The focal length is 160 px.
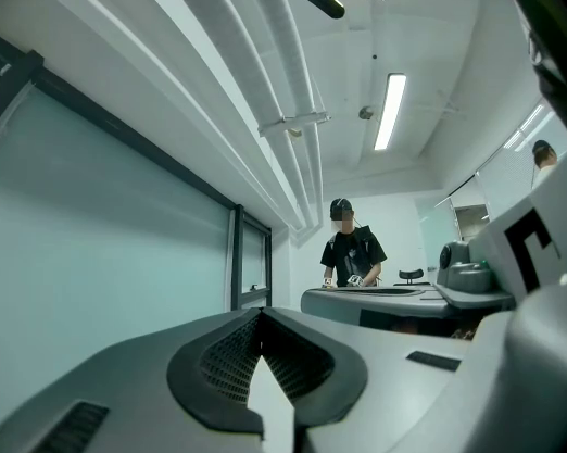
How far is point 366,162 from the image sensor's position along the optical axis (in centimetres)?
332.0

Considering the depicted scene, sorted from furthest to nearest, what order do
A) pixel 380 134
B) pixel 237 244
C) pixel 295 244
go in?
pixel 295 244 > pixel 380 134 > pixel 237 244

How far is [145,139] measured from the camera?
0.595 metres

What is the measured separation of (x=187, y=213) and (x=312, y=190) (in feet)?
9.251

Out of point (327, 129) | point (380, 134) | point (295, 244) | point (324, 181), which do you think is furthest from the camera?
point (324, 181)

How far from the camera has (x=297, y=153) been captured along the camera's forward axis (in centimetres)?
288.4

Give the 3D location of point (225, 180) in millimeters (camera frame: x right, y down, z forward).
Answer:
(-405, -327, 1089)

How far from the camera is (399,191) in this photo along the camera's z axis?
2.988 meters

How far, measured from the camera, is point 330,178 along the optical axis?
3430 mm

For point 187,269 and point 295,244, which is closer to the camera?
point 187,269

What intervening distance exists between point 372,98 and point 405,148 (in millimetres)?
1696

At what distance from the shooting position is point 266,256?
2236mm

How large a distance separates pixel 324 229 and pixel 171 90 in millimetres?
3060

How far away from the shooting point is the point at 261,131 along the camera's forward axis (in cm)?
90.7

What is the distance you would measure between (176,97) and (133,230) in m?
0.634

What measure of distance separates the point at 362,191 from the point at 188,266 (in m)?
3.301

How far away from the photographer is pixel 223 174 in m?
1.004

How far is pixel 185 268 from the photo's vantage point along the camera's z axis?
0.890m

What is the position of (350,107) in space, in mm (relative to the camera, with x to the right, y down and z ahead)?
(1009, -1718, 2045)

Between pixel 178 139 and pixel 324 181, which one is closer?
pixel 178 139

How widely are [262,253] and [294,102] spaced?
1.804 metres

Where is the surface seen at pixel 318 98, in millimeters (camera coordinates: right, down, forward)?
(515, -1706, 1888)

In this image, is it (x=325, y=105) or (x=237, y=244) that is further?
(x=325, y=105)
